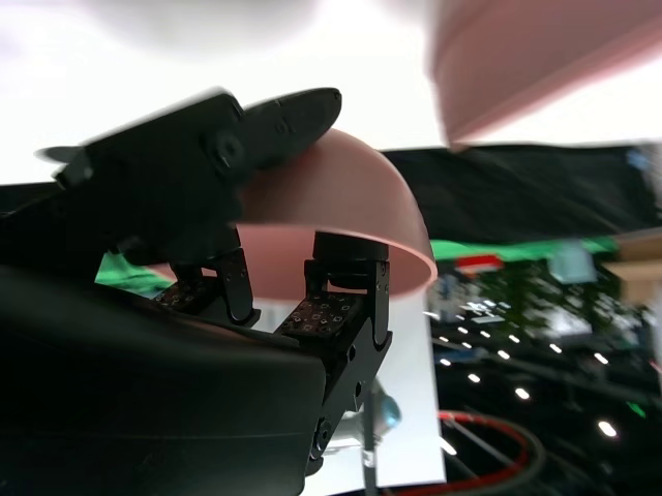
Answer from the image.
Query: Which sits closer to the camera, point (521, 287) or point (66, 100), in this frame?
Result: point (66, 100)
Query: Note to self: check how much farther point (495, 304) is from the camera than point (425, 105). Roughly is fine. Say it as you would aloud.
Result: three hundred seventy-one centimetres
Query: Who's closer to the camera, point (552, 389) or point (156, 91)?
Result: point (156, 91)
